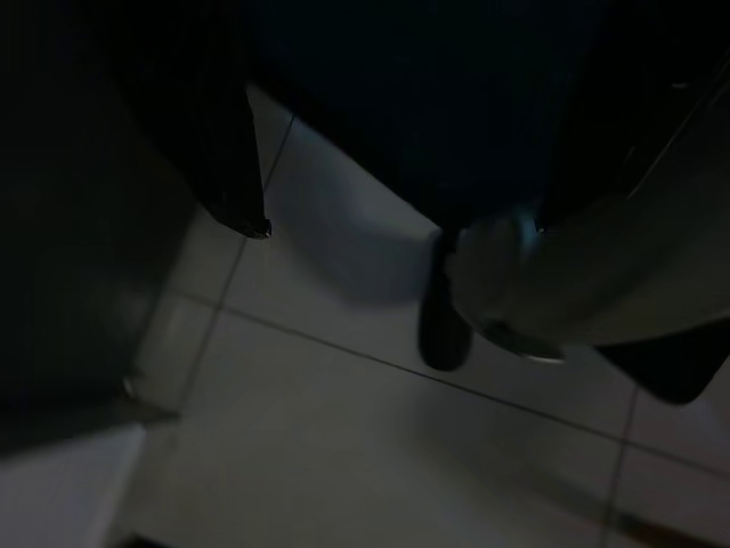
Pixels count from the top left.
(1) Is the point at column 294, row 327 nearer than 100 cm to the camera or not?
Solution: Yes
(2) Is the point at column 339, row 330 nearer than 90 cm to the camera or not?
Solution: Yes
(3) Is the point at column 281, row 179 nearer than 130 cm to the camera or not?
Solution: Yes
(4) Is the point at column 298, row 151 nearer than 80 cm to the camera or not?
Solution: Yes
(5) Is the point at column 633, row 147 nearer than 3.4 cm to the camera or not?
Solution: No
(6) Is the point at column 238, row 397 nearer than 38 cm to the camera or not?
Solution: No
